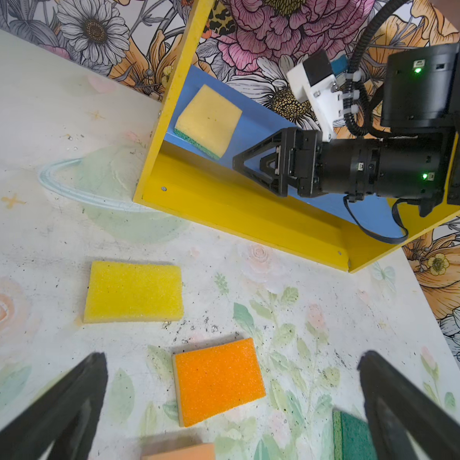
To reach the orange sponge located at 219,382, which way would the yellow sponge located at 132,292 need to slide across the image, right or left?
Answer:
right
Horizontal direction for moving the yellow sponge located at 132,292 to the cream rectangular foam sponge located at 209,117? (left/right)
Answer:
right
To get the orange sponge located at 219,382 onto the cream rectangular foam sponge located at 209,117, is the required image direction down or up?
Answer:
up
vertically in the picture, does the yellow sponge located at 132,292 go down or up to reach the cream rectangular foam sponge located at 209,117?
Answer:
up
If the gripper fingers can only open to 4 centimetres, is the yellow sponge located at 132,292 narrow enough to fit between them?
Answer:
nope
